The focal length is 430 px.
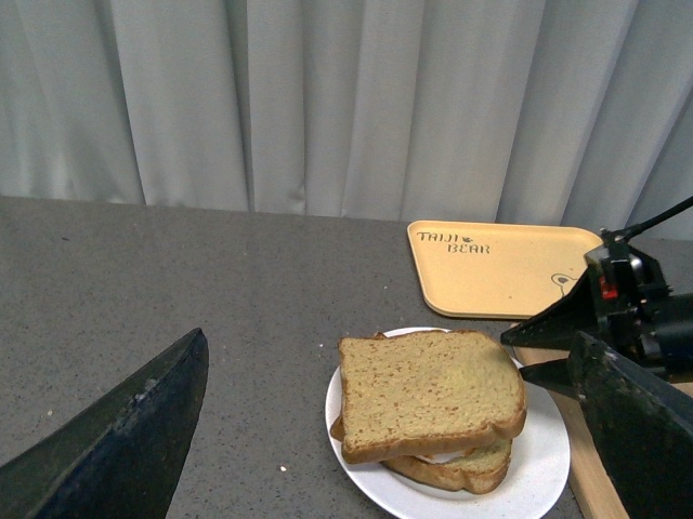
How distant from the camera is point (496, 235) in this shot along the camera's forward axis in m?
0.70

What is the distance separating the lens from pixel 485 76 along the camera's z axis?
0.59m

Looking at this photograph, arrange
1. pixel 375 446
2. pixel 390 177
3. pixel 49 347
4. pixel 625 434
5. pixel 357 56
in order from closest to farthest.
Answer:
pixel 625 434
pixel 375 446
pixel 49 347
pixel 357 56
pixel 390 177

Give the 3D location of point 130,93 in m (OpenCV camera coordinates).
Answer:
(-0.315, -0.253, 0.627)

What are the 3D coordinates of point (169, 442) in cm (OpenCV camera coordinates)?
(-3.3, 3.4, 8.1)

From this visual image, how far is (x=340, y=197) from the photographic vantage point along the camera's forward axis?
71.6 cm

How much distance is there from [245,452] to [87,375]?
0.603 ft

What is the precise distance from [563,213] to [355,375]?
555 millimetres

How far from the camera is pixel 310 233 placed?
69.0 cm

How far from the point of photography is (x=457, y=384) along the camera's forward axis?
345mm

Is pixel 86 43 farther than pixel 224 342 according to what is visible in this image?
Yes

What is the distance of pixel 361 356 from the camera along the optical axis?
0.37 meters

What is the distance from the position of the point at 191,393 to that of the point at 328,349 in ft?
1.25

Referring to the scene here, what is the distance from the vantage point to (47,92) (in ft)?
2.04

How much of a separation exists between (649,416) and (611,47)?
2.137 feet

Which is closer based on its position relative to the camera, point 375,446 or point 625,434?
point 625,434

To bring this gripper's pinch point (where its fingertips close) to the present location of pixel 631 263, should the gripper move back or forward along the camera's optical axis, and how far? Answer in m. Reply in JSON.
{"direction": "forward", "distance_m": 0.163}

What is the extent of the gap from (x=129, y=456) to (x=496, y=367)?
13.27 inches

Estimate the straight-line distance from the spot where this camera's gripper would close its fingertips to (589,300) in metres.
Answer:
0.26

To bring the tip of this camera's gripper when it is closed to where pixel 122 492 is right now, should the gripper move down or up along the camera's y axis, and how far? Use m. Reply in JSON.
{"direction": "down", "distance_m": 0.018}

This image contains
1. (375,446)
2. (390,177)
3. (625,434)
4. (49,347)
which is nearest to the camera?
(625,434)

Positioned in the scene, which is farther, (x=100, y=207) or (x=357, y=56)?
(x=100, y=207)

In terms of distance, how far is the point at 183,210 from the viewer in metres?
0.73

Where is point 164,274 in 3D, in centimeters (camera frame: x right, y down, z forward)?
(-24.0, 1.1, 56.8)

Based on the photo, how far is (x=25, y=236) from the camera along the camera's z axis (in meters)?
0.63

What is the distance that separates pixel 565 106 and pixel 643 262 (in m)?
0.43

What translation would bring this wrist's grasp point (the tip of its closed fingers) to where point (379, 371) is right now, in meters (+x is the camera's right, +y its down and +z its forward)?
(0.017, 0.068, 0.253)
